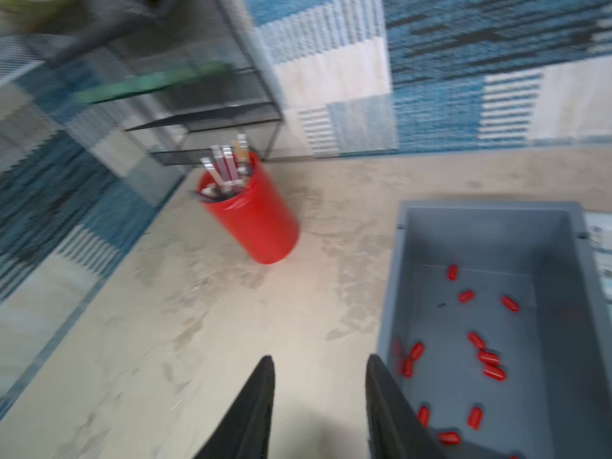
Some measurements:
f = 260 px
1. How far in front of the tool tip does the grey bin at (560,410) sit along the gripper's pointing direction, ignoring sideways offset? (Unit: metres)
0.072 metres
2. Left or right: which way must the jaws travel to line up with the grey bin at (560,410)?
Right
